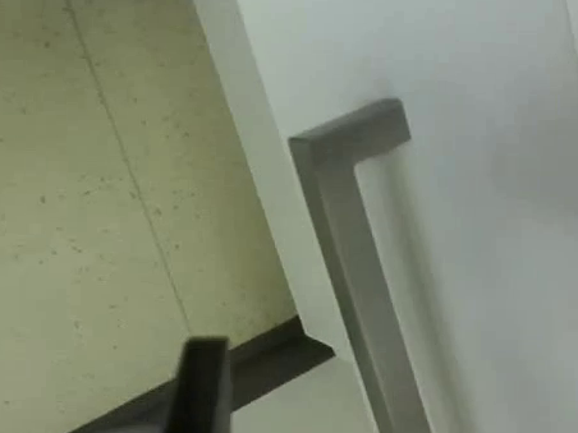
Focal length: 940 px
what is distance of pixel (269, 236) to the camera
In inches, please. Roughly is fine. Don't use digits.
forty-three inches
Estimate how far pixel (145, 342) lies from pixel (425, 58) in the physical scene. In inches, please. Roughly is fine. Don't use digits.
thirty-two inches
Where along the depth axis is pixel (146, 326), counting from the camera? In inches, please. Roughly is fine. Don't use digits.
forty-one inches
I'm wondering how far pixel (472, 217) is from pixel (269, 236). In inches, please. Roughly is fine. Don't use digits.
thirty-two inches
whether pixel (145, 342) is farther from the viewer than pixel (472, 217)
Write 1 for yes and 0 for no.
1
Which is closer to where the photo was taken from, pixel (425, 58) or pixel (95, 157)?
pixel (425, 58)
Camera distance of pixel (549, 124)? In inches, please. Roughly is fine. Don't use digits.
nine inches
